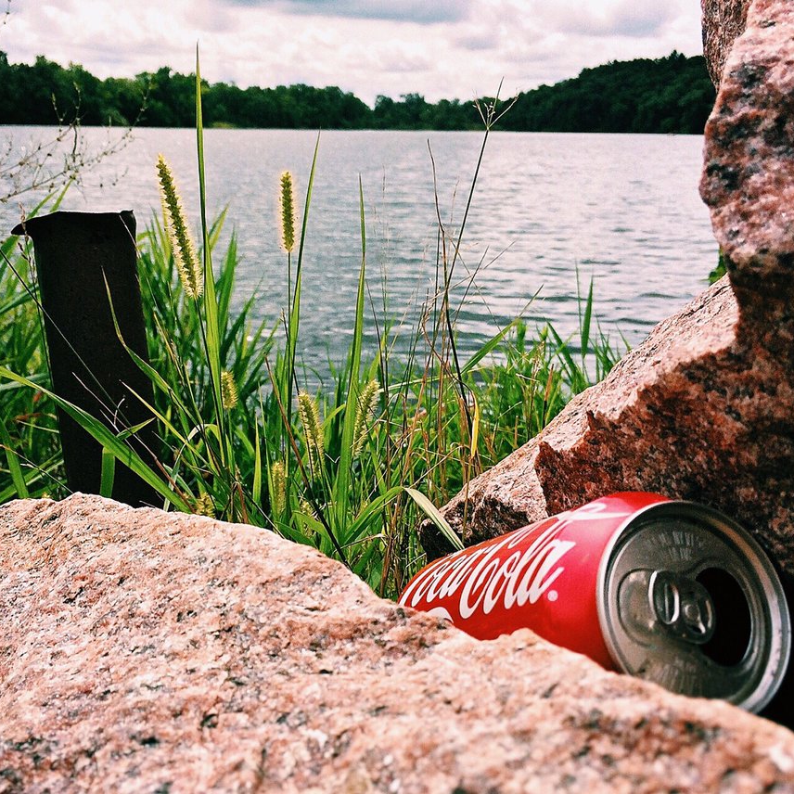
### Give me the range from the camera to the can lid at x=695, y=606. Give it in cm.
35.9 centimetres.

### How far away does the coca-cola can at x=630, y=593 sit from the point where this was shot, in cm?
Maybe 35.6 centimetres.

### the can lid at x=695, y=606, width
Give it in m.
Best guess: 0.052 metres.

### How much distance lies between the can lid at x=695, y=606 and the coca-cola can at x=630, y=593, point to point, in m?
approx 0.020 metres

